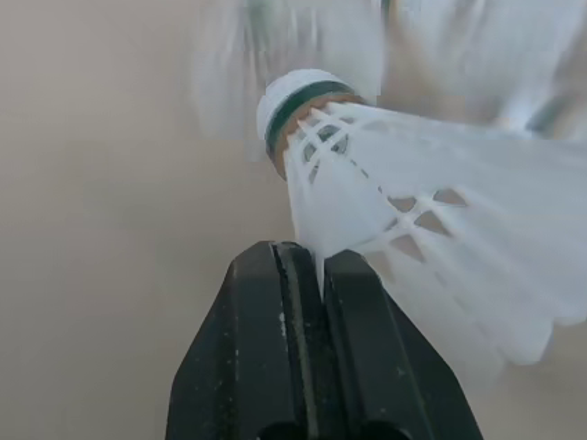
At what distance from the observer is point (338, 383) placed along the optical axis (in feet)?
0.21

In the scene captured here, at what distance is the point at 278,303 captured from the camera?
7.1 centimetres

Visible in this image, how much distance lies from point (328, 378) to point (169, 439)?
19mm

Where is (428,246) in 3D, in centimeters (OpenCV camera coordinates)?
(2.5, 0.5, 10.5)

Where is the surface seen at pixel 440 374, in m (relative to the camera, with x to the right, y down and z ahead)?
(0.018, 0.019, 0.067)

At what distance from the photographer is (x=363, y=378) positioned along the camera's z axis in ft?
0.20

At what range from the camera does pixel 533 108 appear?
0.19m

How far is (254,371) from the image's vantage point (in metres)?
0.06

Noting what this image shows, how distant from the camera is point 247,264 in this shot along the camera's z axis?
7.9cm

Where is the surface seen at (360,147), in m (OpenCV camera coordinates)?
(0.013, -0.014, 0.109)

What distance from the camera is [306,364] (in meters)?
0.07

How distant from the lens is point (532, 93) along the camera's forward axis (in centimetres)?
19.3

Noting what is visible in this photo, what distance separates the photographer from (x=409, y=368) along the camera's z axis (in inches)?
2.52
